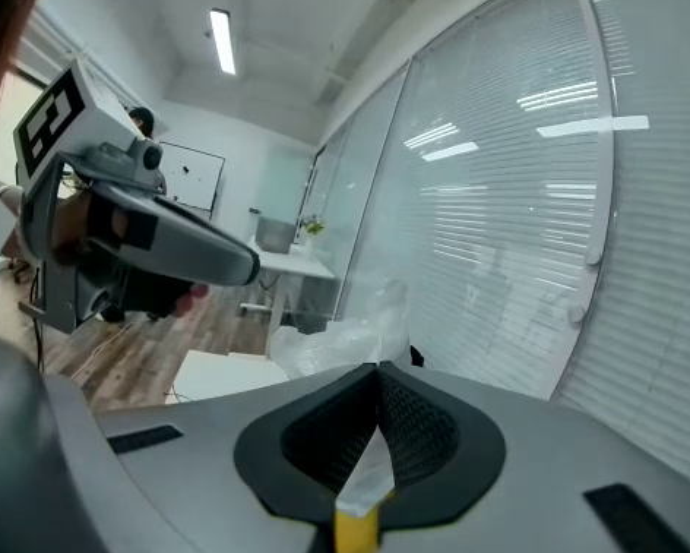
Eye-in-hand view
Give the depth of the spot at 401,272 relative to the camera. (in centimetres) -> approx. 81.1 centimetres
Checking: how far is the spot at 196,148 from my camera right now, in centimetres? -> approx. 302.1 centimetres
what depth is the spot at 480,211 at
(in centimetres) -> approx. 50.2 centimetres
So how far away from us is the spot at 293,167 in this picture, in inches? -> approx. 142.3 inches
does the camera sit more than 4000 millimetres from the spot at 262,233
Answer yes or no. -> no
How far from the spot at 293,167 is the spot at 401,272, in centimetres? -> approx. 356.4 centimetres
